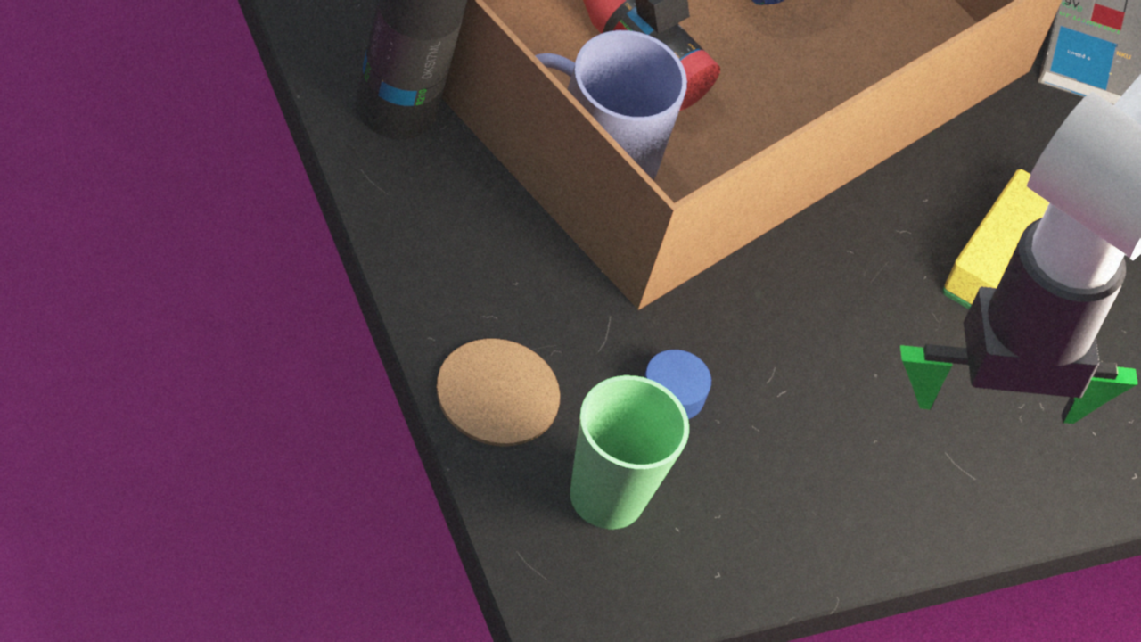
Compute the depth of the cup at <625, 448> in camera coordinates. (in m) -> 2.60 m
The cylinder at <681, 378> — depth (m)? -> 2.65 m
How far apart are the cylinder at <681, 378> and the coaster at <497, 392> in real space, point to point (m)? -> 0.13 m
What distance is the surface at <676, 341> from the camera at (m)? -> 2.69 m
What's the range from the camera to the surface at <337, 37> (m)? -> 2.79 m
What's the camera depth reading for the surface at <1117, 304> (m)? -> 2.78 m
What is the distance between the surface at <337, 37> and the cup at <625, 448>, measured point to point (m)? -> 0.41 m
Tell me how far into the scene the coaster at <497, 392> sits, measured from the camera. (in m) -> 2.63 m
